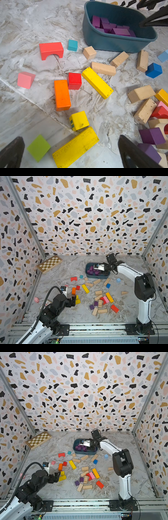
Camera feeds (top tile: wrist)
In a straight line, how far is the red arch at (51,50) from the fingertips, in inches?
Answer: The gap is 7.8 in.
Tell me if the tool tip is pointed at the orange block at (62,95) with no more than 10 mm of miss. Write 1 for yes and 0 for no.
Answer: 0
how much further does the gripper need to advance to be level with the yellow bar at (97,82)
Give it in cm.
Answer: 15.5 cm more.
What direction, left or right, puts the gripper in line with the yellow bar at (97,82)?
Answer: Easy: right.
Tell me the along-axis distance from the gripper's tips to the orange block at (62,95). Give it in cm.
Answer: Roughly 10.0 cm ahead of the tips.
